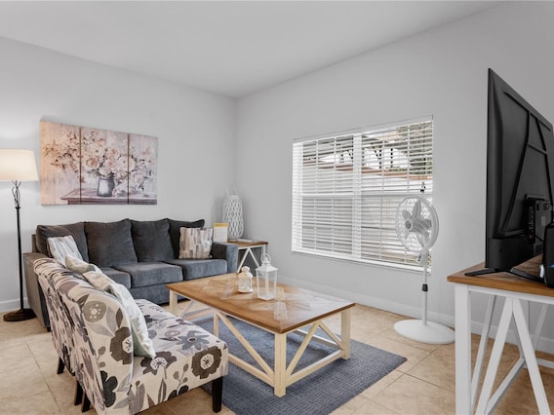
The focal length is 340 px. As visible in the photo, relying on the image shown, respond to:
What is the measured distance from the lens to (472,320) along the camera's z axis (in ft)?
9.94

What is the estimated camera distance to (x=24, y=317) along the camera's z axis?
3226 millimetres

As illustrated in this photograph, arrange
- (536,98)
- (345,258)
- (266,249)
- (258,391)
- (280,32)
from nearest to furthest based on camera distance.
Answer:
(258,391) → (536,98) → (280,32) → (345,258) → (266,249)

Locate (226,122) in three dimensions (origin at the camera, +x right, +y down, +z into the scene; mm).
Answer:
(-793, -1344, 5385)

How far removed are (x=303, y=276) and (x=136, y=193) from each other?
2.41m

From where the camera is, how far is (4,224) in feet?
11.3

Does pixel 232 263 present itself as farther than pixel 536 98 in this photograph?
Yes

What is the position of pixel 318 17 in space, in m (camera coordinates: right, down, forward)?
(0.37, -1.70, 3.08)

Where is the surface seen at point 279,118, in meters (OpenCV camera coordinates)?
(0.03, -1.25, 4.79)

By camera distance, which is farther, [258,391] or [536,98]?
[536,98]

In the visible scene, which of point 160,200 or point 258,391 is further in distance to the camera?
point 160,200

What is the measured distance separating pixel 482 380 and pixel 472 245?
3.90ft

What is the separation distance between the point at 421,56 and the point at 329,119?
119 centimetres

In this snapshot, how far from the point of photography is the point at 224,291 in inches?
104

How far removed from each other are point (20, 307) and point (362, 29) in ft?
14.1

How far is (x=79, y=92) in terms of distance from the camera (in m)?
3.91

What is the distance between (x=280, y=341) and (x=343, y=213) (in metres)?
2.37

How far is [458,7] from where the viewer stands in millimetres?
2943

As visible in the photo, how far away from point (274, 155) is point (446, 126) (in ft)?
7.58

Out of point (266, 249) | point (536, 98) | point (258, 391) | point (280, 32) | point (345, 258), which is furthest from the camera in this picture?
point (266, 249)

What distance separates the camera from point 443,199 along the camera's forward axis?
322 centimetres

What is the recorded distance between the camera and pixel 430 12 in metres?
3.01

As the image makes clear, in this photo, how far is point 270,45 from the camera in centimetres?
361
